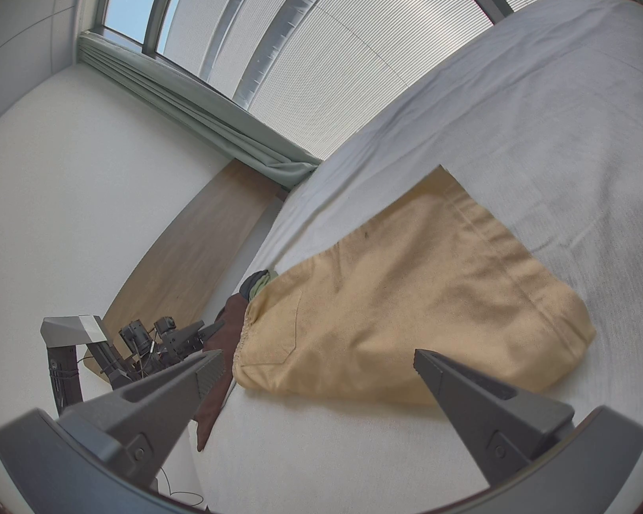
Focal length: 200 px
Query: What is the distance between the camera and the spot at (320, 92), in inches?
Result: About 36.0 in
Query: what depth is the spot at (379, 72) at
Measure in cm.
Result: About 77.4 cm
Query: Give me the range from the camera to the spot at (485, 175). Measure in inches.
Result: About 7.1 in
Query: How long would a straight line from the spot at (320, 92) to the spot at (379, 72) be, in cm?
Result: About 32.9 cm
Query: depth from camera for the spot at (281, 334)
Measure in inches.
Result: About 11.1 in
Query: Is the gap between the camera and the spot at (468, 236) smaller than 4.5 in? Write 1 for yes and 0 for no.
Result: 0
